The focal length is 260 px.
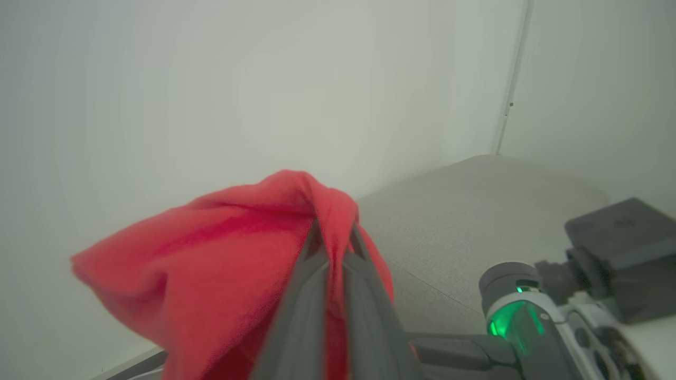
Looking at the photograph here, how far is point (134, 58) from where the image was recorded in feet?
1.438

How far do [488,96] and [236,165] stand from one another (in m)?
1.051

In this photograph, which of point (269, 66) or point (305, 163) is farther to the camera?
point (305, 163)

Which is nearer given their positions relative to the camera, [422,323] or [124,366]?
[422,323]

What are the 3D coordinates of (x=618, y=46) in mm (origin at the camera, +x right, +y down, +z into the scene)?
(865, -480, 739)

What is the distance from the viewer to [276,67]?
61.9 centimetres

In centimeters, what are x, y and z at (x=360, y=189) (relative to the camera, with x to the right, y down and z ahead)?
(8.2, -4.1, 98.2)

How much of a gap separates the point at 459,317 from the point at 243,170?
0.565 m

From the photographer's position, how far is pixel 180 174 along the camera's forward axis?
21.80 inches

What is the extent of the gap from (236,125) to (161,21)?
23.0 centimetres

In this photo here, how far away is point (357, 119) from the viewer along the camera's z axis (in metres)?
0.850

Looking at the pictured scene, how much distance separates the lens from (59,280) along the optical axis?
46.0 centimetres

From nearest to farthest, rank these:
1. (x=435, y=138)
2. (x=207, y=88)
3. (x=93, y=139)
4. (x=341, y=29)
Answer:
1. (x=93, y=139)
2. (x=207, y=88)
3. (x=341, y=29)
4. (x=435, y=138)

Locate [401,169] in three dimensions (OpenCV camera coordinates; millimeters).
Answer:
(273, -135, 1135)

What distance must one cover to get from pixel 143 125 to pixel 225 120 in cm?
16.0

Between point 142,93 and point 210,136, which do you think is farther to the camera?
point 210,136

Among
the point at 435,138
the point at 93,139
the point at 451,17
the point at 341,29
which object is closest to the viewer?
the point at 93,139

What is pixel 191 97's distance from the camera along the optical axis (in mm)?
521

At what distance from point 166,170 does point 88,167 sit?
4.94 inches

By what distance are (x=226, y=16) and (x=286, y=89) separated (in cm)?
19.5

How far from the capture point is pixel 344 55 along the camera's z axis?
726 millimetres

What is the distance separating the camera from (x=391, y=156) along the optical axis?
104.7 cm

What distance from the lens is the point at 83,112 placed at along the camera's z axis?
0.415 meters
